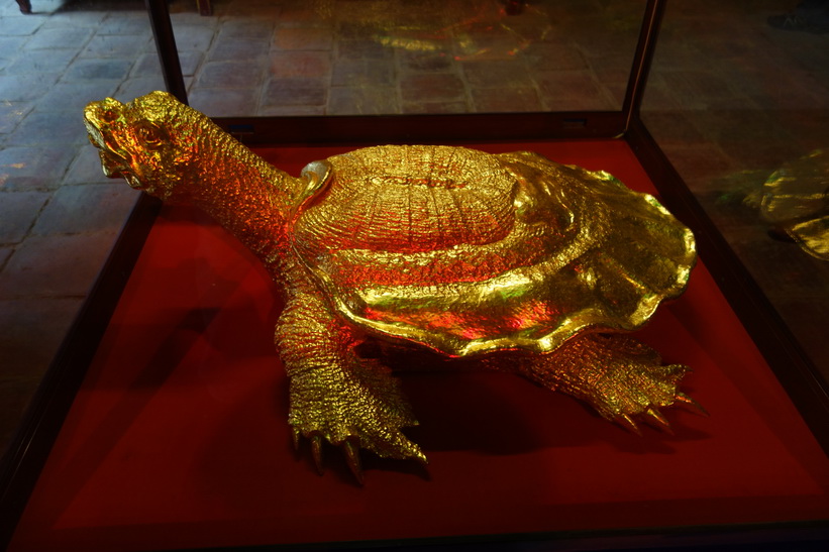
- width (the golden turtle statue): 441 mm
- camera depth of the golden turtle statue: 997 mm
